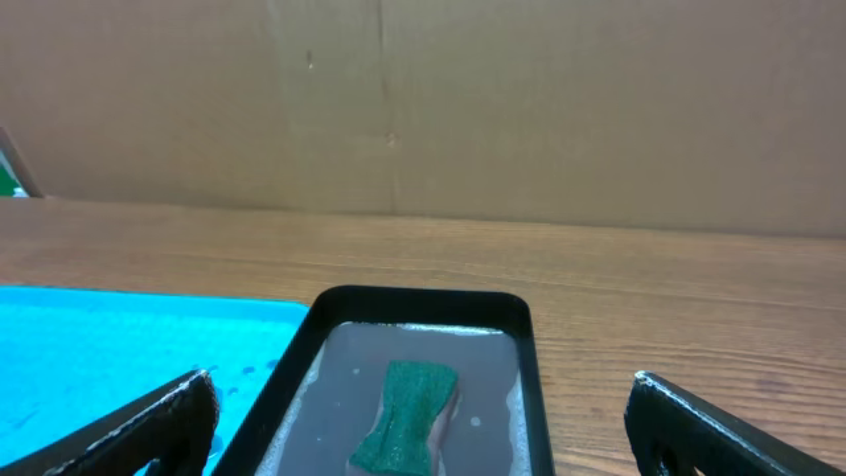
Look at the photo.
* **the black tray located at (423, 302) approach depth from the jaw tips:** 26.6 centimeters
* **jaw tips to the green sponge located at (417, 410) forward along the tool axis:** 14.5 centimeters
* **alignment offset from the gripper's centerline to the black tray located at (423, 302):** 0.2 centimeters right, 15.0 centimeters down
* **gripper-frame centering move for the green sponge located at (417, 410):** 0.2 centimeters left, 15.8 centimeters down
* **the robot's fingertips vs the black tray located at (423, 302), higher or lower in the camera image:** lower
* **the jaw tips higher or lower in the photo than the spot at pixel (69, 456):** higher
